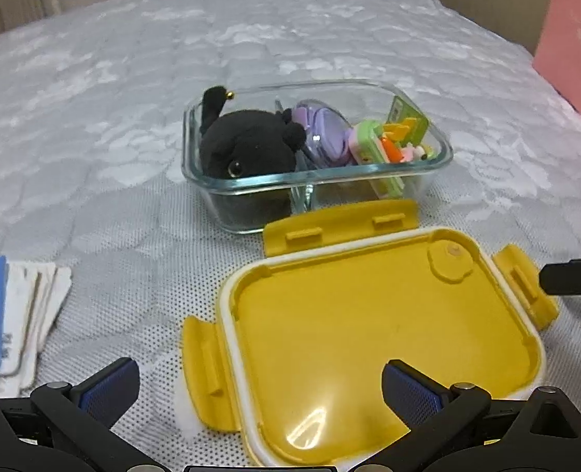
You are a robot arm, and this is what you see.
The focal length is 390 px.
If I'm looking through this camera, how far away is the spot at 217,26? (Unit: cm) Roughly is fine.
65 cm.
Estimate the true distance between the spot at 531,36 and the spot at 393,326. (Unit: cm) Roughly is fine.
90 cm.
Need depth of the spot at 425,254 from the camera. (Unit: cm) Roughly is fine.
26 cm.
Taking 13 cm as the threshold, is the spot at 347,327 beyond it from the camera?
Yes.
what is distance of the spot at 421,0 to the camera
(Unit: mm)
946 mm.
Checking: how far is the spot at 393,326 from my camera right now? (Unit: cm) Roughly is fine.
22 cm.
